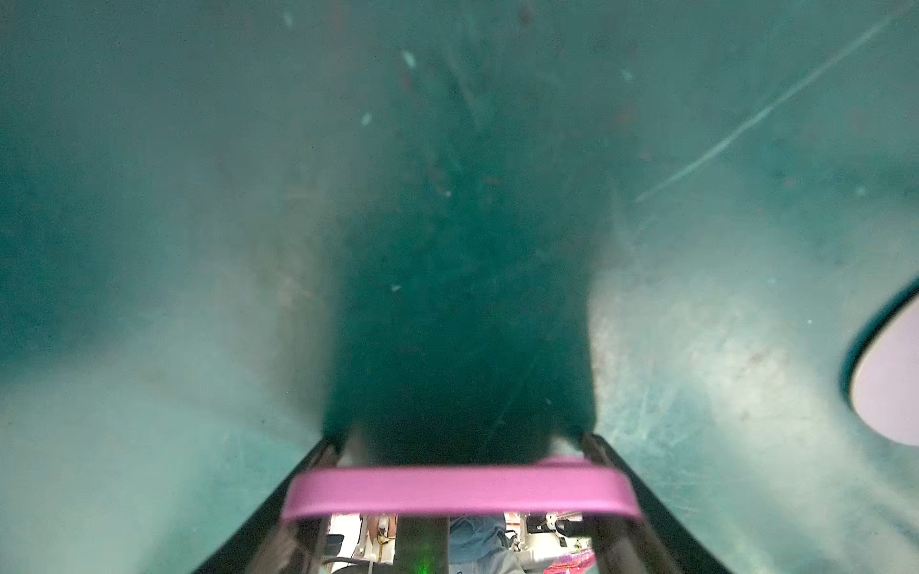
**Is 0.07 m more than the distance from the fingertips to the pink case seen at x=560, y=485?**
Yes

